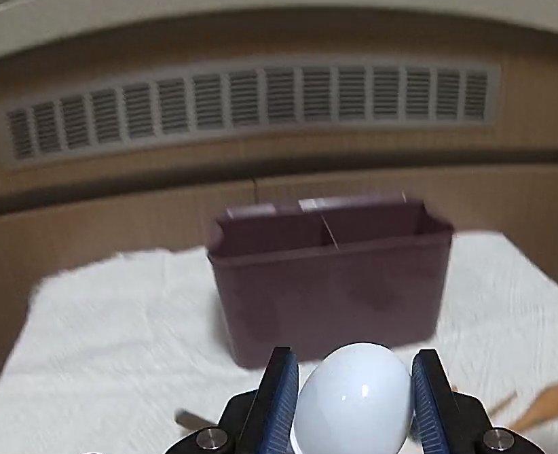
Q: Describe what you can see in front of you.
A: A dark purple bin with a divider stands on a rumpled white cloth, with a long slatted vent in the wood-look panelling behind it. Close to me, a shiny white rounded object sits between my two gripper fingers. A few partly hidden items, some of them wood-coloured, lie on the cloth near the bottom of the view.
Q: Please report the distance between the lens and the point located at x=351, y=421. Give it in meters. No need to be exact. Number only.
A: 0.10
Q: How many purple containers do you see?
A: I can see one purple container.
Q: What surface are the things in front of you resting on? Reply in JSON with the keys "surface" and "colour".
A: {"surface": "rumpled cloth or sheet-like covering", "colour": "white"}
